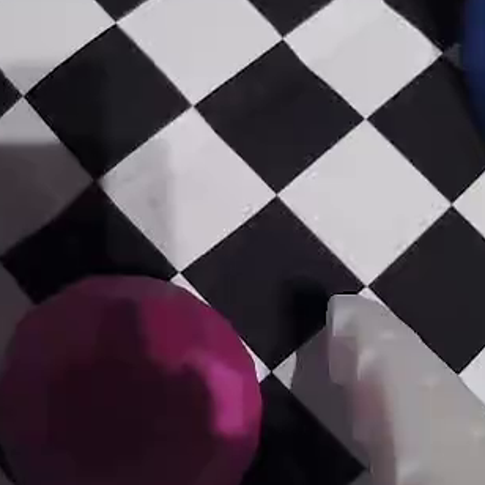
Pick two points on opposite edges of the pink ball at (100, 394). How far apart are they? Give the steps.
True span ~ 3.1 cm
Endpoints: (6, 357), (253, 456)
Span in pixels = sqrt((253 - 6)**2 + (456 - 357)**2) = 266 px
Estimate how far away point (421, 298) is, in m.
0.13
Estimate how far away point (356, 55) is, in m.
0.14
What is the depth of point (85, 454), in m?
0.09
